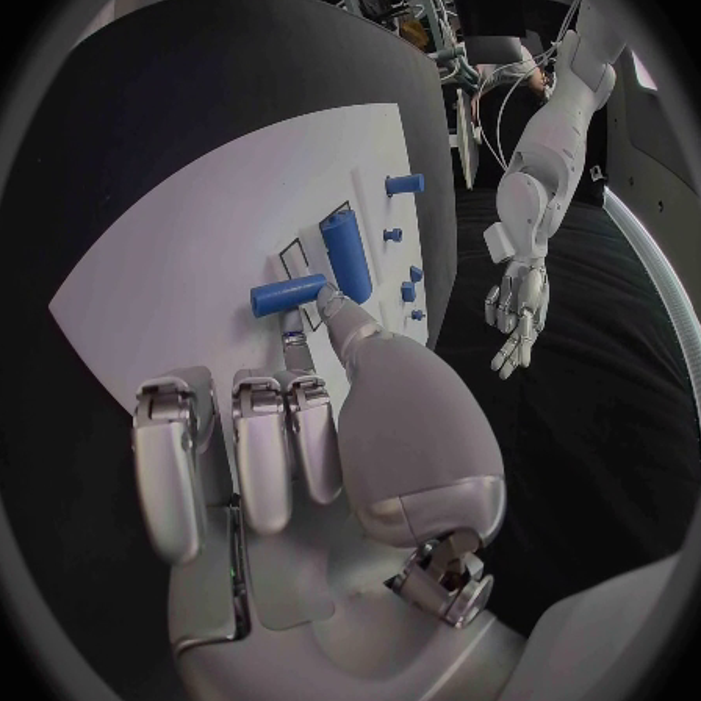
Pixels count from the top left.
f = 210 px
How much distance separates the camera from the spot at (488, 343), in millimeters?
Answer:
837 mm.
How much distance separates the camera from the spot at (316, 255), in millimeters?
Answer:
157 mm.
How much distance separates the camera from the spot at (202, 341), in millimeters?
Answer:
104 mm.
